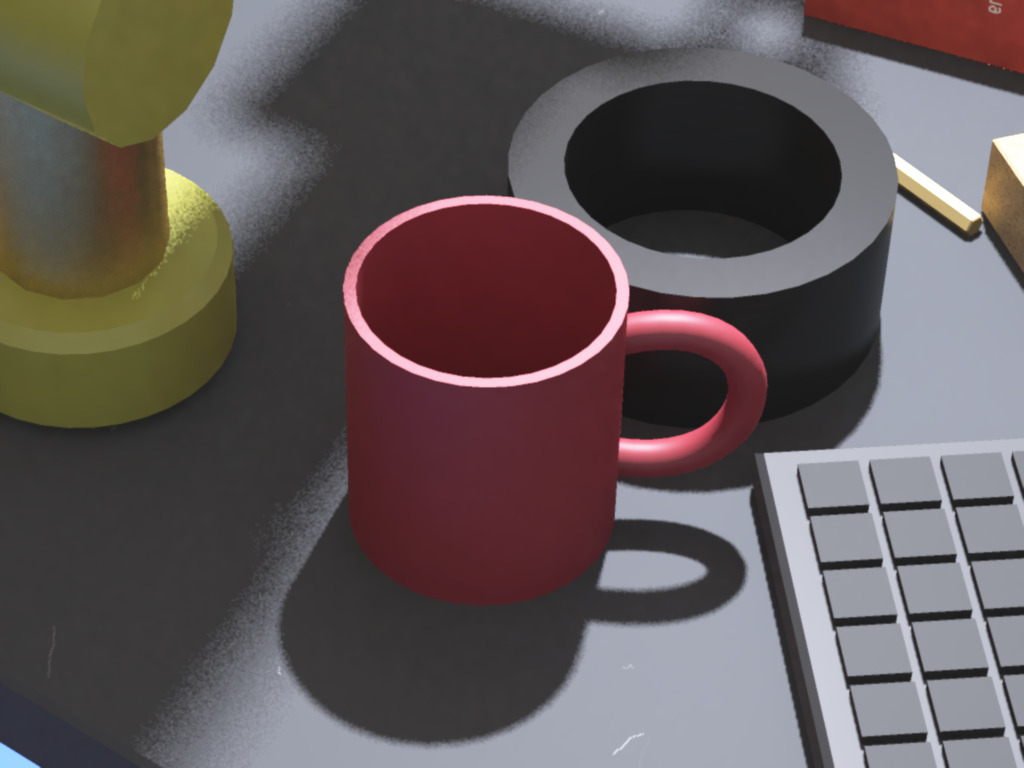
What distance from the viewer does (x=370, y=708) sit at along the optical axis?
29.79 inches

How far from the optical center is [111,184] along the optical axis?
78.9cm

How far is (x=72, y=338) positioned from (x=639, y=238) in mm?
177

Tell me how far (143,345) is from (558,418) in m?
0.127

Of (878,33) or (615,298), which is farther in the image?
(878,33)

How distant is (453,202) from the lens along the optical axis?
77.7cm

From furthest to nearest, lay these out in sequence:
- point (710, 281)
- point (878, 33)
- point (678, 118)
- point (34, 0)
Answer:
point (878, 33), point (678, 118), point (710, 281), point (34, 0)

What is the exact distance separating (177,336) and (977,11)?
28.2 centimetres

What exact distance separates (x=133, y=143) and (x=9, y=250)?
62mm

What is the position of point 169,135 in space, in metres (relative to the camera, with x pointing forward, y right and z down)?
(0.916, -0.103, -0.074)

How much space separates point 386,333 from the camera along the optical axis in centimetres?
79.1

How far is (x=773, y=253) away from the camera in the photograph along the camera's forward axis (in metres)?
0.810

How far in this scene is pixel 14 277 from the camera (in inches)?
32.05

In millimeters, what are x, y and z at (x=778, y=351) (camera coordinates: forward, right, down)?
(816, 71, -9)

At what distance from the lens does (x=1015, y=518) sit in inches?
30.89

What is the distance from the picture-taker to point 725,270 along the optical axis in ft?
2.641

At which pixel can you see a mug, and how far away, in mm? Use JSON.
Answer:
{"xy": [516, 445], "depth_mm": 743}

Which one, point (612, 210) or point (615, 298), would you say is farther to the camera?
point (612, 210)
